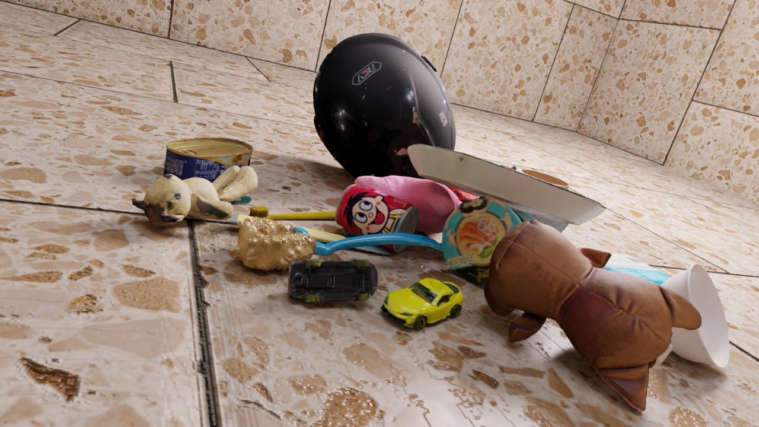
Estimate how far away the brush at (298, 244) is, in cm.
61.8
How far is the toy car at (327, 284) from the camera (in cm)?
53.8
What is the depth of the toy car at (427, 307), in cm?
56.2
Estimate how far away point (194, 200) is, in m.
0.606
